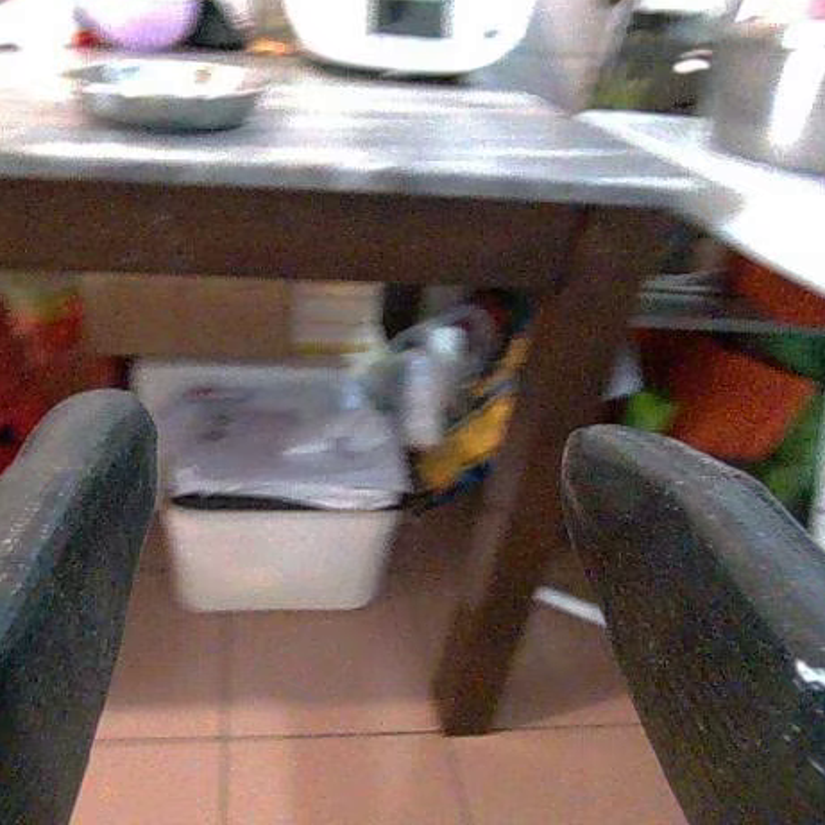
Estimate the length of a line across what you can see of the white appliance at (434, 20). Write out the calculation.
Actual span: about 27.2 cm
Endpoints: (290, 20), (528, 20)
Span in the image = 528 - 290 = 238 px
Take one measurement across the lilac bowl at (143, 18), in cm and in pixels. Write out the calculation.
Actual span: about 14.8 cm
Endpoints: (77, 18), (197, 18)
Span in the image = 197 - 77 = 120 px
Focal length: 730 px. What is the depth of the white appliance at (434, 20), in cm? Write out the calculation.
Distance = focal length * actual span / span in the image = 730 * 27.2 / 238 = 83.4 cm
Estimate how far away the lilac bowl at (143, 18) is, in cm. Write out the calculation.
Distance = focal length * actual span / span in the image = 730 * 14.8 / 120 = 90.0 cm
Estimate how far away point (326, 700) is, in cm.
94.2
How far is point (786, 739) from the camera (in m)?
0.06
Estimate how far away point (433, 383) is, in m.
1.04
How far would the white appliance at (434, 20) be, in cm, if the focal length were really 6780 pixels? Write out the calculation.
Distance = focal length * actual span / span in the image = 6780 * 27.2 / 238 = 774.9 cm
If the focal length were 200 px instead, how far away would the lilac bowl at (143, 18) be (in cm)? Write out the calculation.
Distance = focal length * actual span / span in the image = 200 * 14.8 / 120 = 24.7 cm
